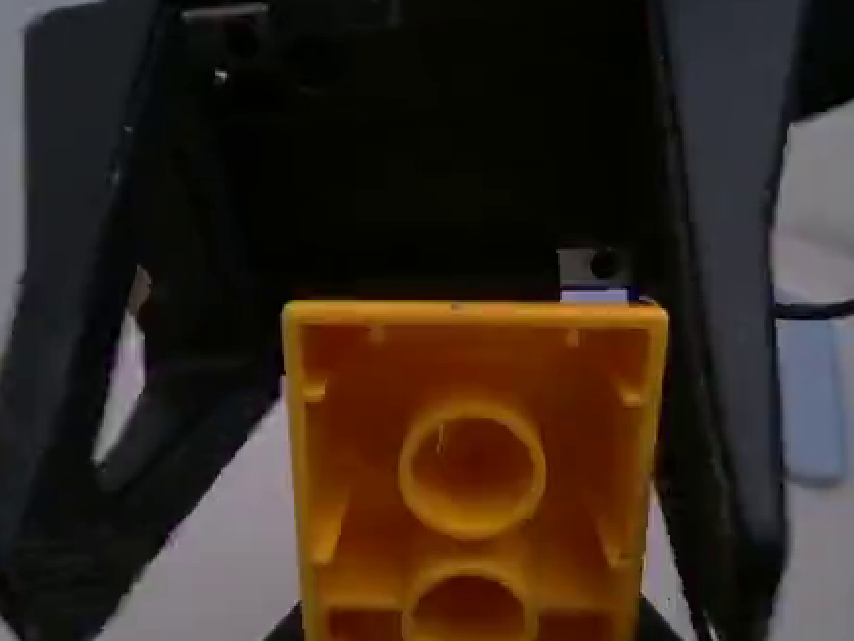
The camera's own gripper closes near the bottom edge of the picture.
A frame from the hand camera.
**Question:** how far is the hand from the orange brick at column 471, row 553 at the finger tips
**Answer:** ~0.029 m

